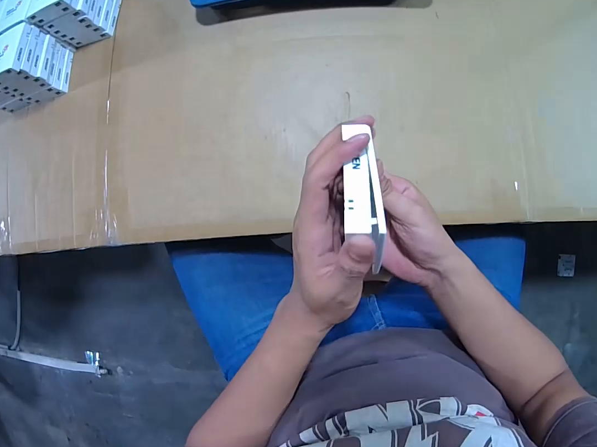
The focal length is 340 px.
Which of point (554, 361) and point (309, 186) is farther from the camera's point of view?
point (554, 361)

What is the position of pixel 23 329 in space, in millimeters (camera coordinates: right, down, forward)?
(-1494, 545, 1338)

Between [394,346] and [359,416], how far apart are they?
110mm

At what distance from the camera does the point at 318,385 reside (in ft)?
1.145

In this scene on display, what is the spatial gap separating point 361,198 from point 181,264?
1.336 feet

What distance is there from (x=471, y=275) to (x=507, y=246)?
22.8 cm

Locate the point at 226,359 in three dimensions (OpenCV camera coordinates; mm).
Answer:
(-105, 198, 464)

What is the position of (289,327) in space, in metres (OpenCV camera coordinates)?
(-0.008, 0.092, 0.292)

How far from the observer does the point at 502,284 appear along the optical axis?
1.437 ft

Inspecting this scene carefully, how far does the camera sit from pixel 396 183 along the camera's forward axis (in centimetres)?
32.0

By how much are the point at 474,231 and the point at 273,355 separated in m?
0.351

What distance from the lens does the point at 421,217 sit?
0.969 feet

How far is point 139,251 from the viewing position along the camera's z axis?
4.166 ft

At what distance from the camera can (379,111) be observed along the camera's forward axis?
424mm

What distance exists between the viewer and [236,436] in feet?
1.042

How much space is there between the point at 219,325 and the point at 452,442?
1.155 feet

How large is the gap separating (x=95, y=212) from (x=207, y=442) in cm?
37.3

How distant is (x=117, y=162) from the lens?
0.460 m

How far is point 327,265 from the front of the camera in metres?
0.247
